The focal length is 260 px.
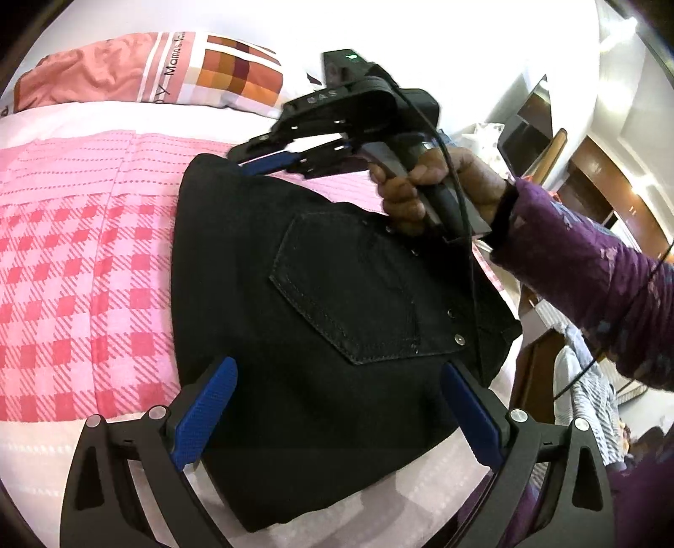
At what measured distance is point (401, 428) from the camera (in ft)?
0.381

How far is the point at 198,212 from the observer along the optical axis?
14.0cm

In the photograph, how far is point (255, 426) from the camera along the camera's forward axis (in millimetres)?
92

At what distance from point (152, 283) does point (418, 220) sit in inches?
7.51

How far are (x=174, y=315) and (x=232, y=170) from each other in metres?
0.126

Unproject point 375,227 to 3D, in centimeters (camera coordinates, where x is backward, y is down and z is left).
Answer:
(-20.0, -4.4, -2.9)

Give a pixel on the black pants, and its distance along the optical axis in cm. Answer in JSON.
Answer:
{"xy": [320, 295], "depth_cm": 14.4}

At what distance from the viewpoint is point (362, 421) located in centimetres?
11.1

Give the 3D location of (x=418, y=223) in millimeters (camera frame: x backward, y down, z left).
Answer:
(-195, -48, -64)

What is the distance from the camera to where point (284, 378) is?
0.362 ft

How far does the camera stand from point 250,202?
16.2 centimetres

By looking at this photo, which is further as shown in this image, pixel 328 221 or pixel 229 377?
pixel 328 221

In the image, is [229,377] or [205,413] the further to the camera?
[229,377]

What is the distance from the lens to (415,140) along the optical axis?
184mm

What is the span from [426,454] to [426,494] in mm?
27

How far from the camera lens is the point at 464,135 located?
0.874 metres

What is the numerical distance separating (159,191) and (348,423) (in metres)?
0.210

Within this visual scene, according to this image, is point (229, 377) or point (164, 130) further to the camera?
point (164, 130)
